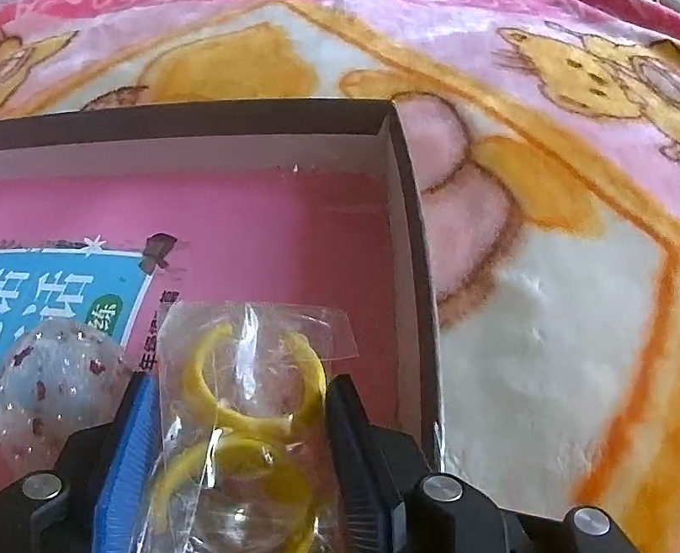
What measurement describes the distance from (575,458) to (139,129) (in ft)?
0.76

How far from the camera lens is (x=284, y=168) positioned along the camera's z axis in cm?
24.0

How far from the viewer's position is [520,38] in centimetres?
37.7

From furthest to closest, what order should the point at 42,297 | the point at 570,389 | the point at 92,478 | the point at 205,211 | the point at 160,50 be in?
the point at 160,50 > the point at 205,211 > the point at 42,297 > the point at 570,389 > the point at 92,478

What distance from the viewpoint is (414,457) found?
9.0cm

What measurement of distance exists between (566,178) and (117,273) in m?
0.22

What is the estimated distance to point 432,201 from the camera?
0.23 meters

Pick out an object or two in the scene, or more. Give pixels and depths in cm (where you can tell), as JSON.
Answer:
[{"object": "box", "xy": [145, 121], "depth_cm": 23.0}, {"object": "spotted sheer scrunchie", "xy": [56, 382]}, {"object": "pink cartoon blanket", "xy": [624, 231], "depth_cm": 21.6}]

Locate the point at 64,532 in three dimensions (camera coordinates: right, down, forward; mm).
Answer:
(-40, 40, 63)

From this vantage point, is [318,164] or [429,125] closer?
[318,164]

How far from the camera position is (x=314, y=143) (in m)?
0.23

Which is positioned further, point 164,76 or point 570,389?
point 164,76

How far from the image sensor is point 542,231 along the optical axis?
21.3 cm

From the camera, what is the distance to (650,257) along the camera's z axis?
0.668ft

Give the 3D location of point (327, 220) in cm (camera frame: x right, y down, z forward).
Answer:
(-0.5, -2.3, 21.9)

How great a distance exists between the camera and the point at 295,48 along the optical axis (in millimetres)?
353

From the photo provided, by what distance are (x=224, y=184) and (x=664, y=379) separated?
0.21 metres

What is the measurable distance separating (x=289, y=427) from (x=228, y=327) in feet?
0.11
